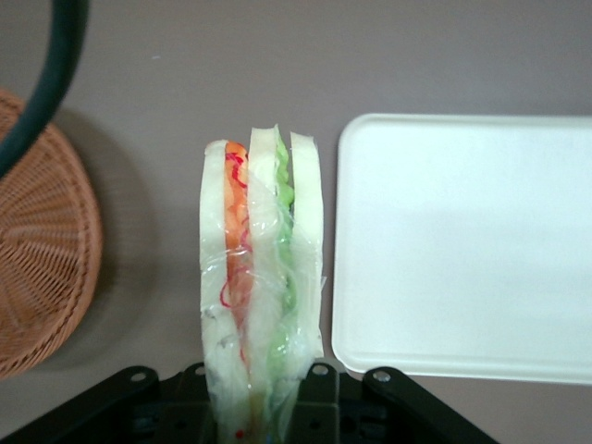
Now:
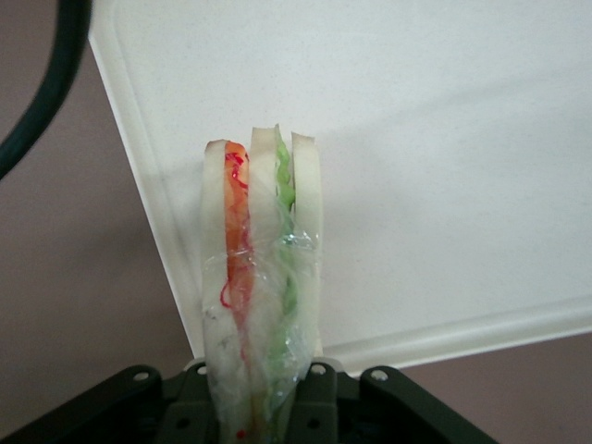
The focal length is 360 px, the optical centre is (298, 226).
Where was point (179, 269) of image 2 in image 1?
[336, 280]
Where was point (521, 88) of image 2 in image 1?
[557, 226]
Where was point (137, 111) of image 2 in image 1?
[343, 186]
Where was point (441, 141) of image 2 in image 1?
[507, 243]
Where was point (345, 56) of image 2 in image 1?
[465, 186]
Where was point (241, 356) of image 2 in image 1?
moved
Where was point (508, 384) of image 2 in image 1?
[519, 407]
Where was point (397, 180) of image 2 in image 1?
[477, 259]
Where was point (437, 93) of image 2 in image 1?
[510, 217]
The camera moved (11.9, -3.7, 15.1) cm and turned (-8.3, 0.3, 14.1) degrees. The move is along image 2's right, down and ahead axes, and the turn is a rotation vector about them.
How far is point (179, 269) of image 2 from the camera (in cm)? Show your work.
In image 1: (336, 280)
Lens distortion: small
Without the rotation = (336, 280) rotated by (8.3, -0.3, -14.1) degrees = (339, 217)
Disparity in x = 339 - 179 = 160 px
Pixels from centre = 339 - 298 = 41 px
Depth = (focal length × move right - pixels from centre × move ahead) / disparity = (360 × 11.9 - 41 × 15.1) / 160 = (4284 - 619.1) / 160 = 3664.9 / 160 = 22.9 cm
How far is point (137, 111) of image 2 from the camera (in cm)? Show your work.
In image 1: (343, 186)
Lens distortion: small
Without the rotation = (343, 186) rotated by (8.3, -0.3, -14.1) degrees = (324, 123)
Disparity in x = 324 - 137 = 187 px
Pixels from centre = 324 - 298 = 26 px
Depth = (focal length × move right - pixels from centre × move ahead) / disparity = (360 × 11.9 - 26 × 15.1) / 187 = (4284 - 392.6) / 187 = 3891.4 / 187 = 20.8 cm
